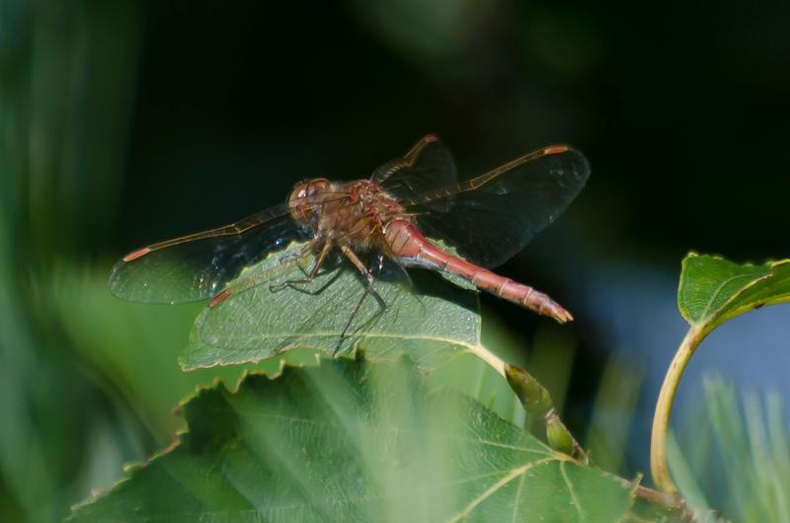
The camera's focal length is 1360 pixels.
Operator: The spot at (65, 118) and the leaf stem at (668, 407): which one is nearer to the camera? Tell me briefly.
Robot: That's the leaf stem at (668, 407).
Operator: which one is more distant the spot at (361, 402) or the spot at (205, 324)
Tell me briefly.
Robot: Probably the spot at (205, 324).
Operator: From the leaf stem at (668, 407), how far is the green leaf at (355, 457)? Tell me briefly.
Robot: I'd say 3.9 centimetres.
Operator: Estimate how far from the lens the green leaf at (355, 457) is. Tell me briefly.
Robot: The green leaf at (355, 457) sits about 14.8 centimetres away.
